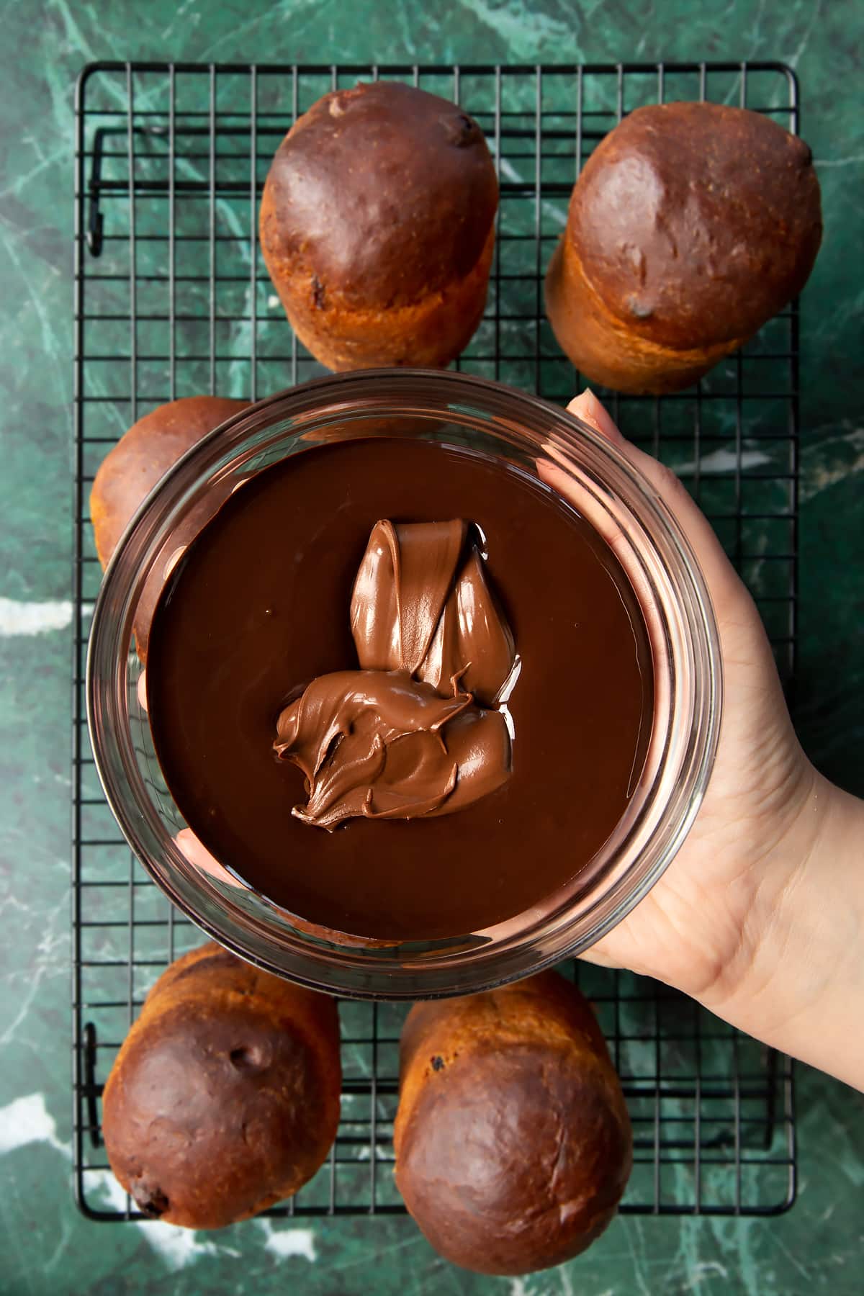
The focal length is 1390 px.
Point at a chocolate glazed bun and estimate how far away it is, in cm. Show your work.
Pixel: (510, 1127)
Endpoints: (505, 988), (515, 1273)
Apparent size = √((515 − 505)² + (1273 − 988)²) = 285 px
Real size ≈ 10.5 cm
Depth = focal length × real size ÷ apparent size = 1390 × 10.5 ÷ 285 = 51.2 cm
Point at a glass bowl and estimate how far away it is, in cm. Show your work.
Pixel: (538, 458)
Endpoints: (165, 888), (646, 484)
Apparent size = √((646 − 165)² + (888 − 484)²) = 628 px
Real size ≈ 19.4 cm
Depth = focal length × real size ÷ apparent size = 1390 × 19.4 ÷ 628 = 42.9 cm
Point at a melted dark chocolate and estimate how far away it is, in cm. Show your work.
Pixel: (303, 636)
Endpoints: (171, 578), (626, 803)
Apparent size = √((626 − 171)² + (803 − 578)²) = 508 px
Real size ≈ 14.8 cm
Depth = focal length × real size ÷ apparent size = 1390 × 14.8 ÷ 508 = 40.5 cm
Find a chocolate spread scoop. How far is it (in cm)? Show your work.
Pixel: (408, 686)
Endpoints: (369, 818), (460, 520)
Apparent size = √((460 − 369)² + (818 − 520)²) = 312 px
Real size ≈ 8.9 cm
Depth = focal length × real size ÷ apparent size = 1390 × 8.9 ÷ 312 = 39.7 cm
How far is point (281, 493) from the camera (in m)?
0.403
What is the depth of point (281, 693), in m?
0.398
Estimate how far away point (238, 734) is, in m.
0.401
